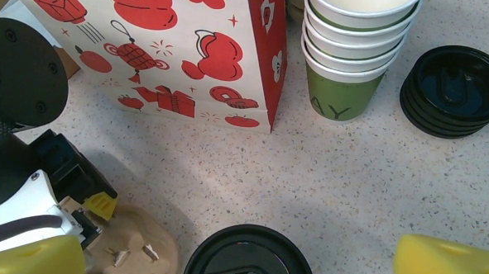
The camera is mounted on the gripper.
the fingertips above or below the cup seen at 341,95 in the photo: below
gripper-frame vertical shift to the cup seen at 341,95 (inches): down by 1.4
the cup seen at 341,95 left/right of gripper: right
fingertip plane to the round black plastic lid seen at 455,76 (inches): 10.2
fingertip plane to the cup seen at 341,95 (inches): 9.0
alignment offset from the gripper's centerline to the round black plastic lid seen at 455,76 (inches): right by 9.1, down by 1.0
